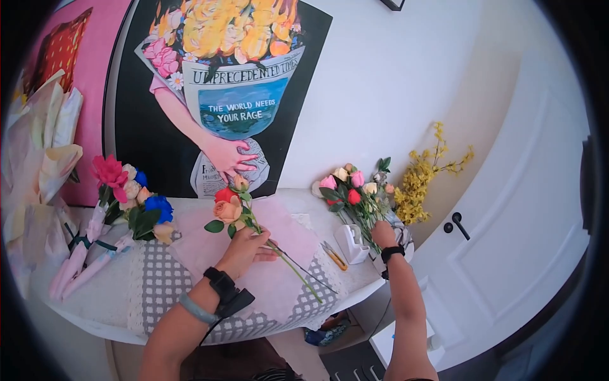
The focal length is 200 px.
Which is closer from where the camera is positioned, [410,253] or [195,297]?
[195,297]

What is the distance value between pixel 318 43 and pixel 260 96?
0.20 meters

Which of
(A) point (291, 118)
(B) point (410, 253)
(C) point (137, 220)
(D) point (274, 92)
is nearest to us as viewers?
(C) point (137, 220)

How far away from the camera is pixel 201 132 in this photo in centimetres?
39.3

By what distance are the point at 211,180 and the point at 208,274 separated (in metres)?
0.27

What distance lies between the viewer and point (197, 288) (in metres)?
0.24

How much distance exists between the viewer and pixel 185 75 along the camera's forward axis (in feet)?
1.01

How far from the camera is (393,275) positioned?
37.1cm

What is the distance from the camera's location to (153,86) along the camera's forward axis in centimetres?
28.5

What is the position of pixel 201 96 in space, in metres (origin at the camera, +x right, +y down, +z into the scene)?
(-0.204, -0.189, 0.348)

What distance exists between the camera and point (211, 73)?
329mm

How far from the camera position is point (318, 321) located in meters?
0.45

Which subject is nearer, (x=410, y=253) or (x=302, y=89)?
(x=302, y=89)

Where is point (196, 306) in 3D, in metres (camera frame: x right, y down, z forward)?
(-0.155, 0.186, 0.228)

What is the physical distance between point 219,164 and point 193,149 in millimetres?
79

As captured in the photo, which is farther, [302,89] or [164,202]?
[302,89]

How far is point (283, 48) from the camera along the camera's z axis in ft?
1.17

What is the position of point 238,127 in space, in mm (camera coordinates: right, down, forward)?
(-138, -134, 426)

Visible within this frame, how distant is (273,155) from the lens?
50.6 centimetres

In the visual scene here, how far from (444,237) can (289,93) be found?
88.2 centimetres

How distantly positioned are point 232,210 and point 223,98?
24.5 centimetres

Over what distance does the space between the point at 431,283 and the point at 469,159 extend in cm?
63.4

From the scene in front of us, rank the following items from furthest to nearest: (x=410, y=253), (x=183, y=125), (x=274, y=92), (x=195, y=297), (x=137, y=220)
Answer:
1. (x=410, y=253)
2. (x=274, y=92)
3. (x=183, y=125)
4. (x=137, y=220)
5. (x=195, y=297)
